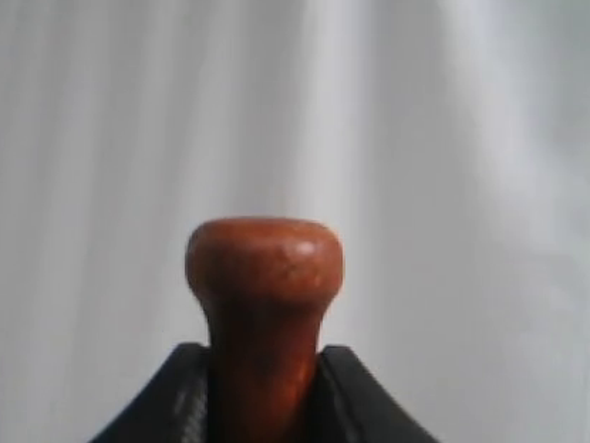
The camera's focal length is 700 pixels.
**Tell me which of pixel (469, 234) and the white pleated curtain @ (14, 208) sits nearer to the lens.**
pixel (469, 234)

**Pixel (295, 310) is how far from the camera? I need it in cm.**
10.3cm

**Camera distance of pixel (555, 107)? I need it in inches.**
20.2in

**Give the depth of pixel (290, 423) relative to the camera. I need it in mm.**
88mm

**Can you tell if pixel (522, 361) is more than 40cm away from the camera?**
yes

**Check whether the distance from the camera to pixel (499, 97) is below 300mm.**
no

